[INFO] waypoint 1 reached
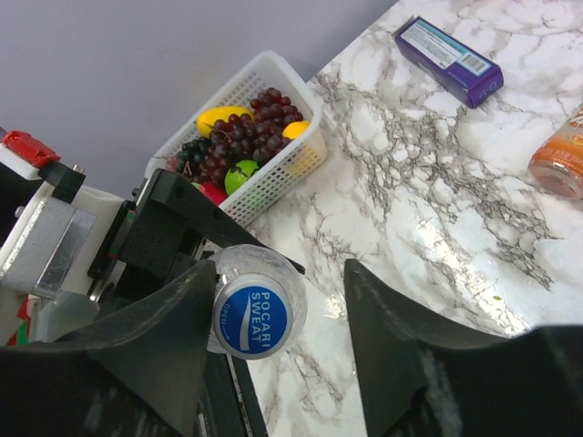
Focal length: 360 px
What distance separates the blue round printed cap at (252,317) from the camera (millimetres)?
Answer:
131 millimetres
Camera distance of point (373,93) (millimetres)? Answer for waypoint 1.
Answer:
606 millimetres
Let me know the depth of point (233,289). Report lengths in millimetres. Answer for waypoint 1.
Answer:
131 millimetres
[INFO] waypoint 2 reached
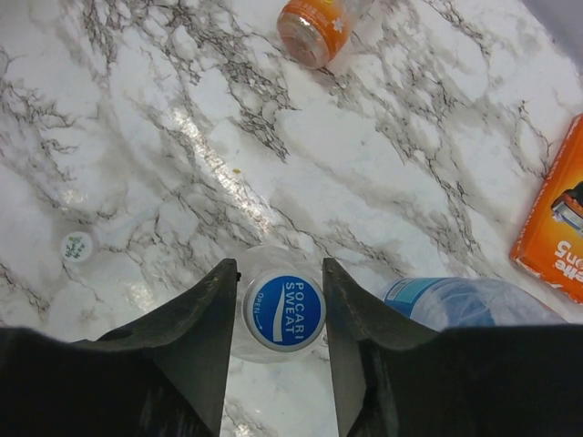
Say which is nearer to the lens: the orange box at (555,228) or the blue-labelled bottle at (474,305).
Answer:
the blue-labelled bottle
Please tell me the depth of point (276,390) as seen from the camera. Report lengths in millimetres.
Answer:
323 millimetres
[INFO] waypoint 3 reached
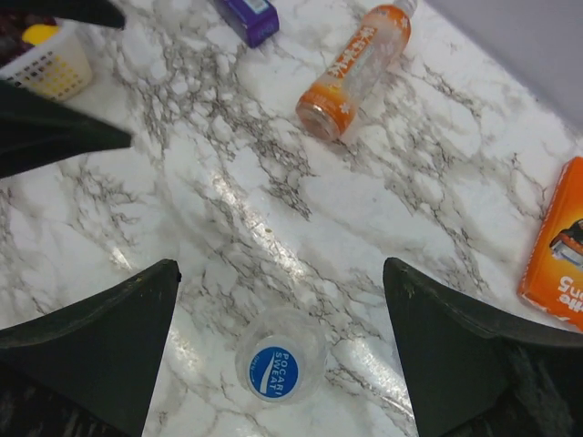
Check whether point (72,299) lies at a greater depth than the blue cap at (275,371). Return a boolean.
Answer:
true
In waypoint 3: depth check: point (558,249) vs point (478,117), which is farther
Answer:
point (478,117)
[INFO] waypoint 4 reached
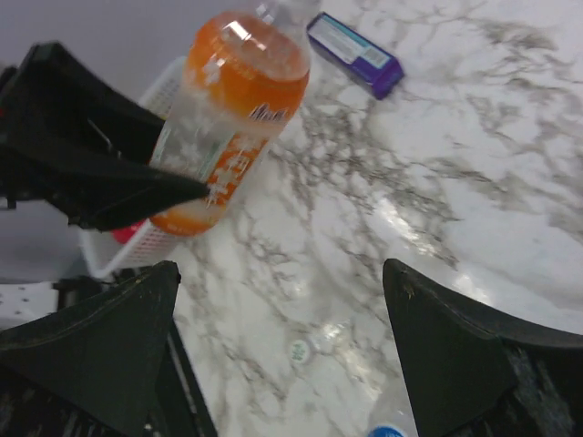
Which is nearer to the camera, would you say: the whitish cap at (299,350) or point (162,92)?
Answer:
the whitish cap at (299,350)
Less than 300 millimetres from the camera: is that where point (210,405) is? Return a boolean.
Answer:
false
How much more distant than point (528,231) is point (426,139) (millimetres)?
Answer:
91 millimetres
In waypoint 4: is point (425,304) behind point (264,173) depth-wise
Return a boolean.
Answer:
false
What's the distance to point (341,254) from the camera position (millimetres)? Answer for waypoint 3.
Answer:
408 millimetres
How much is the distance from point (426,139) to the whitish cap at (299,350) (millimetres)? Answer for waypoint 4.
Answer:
316 millimetres
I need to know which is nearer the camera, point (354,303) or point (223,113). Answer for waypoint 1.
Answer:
point (354,303)
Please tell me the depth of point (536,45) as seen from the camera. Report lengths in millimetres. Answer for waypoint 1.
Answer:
477 millimetres
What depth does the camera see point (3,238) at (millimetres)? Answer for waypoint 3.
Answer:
436 millimetres
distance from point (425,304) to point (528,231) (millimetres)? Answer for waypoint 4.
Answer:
334 millimetres
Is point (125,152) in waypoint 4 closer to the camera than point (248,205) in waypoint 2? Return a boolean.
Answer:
true
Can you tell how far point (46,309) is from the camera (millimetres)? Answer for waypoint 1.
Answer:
943 millimetres
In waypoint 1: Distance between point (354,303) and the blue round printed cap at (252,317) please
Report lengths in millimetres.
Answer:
38 millimetres
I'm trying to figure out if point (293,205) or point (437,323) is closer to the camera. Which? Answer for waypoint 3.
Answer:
point (437,323)
